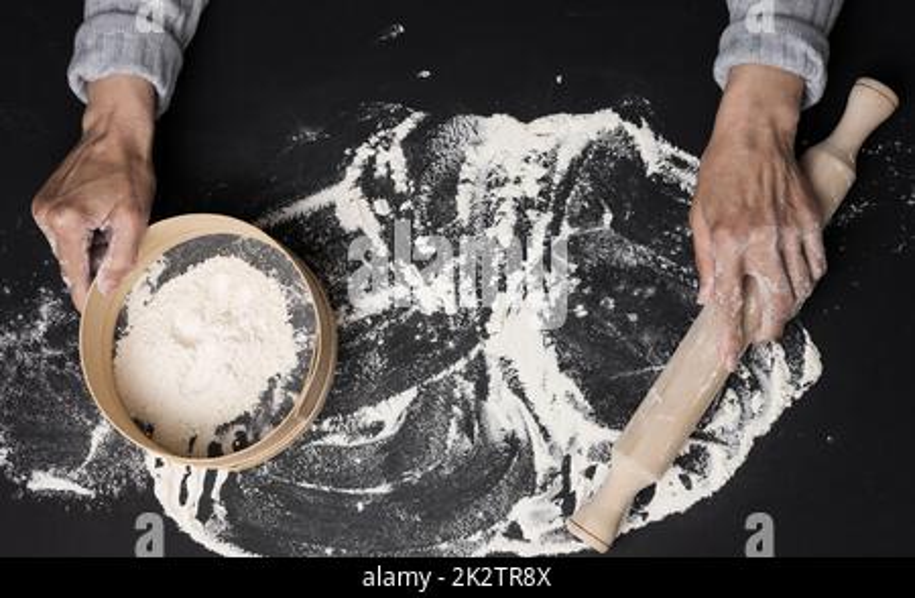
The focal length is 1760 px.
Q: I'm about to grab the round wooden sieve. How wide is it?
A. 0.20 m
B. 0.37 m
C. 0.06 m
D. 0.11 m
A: A
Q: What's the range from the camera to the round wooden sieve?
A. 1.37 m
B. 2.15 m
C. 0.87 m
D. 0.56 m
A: A
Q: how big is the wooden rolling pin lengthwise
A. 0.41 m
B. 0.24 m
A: A
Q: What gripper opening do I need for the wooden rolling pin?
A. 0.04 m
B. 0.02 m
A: A
